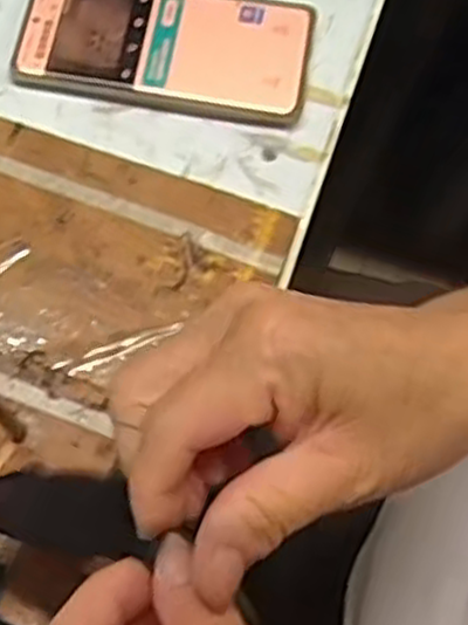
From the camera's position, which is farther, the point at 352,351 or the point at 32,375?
the point at 32,375

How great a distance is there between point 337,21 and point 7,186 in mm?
214

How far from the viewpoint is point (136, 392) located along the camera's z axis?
249 mm

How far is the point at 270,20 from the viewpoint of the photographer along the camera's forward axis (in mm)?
477

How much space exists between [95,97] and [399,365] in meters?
0.289

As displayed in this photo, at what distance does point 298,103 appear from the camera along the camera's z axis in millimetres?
464

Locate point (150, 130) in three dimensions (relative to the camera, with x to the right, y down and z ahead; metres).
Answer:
(-0.046, -0.099, 0.464)

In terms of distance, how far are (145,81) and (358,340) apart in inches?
10.81

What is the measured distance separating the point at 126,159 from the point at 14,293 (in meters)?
0.092

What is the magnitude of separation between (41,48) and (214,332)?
0.281m

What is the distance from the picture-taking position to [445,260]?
1007 mm

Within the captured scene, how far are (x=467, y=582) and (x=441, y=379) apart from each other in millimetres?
140

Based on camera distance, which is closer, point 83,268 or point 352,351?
point 352,351

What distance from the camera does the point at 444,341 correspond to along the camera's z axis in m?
0.250

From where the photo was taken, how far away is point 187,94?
1.512 feet

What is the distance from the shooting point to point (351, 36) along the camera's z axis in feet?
1.647

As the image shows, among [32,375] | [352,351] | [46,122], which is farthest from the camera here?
[46,122]

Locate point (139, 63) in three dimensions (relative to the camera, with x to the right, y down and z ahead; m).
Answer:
(-0.052, -0.137, 0.466)

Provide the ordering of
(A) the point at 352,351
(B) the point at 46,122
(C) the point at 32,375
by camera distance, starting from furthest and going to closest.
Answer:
(B) the point at 46,122
(C) the point at 32,375
(A) the point at 352,351

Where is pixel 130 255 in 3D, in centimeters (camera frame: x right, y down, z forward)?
(-5.2, -2.8, 42.7)

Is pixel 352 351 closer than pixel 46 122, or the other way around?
pixel 352 351

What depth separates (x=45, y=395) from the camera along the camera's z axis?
398mm

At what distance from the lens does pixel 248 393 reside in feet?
0.747
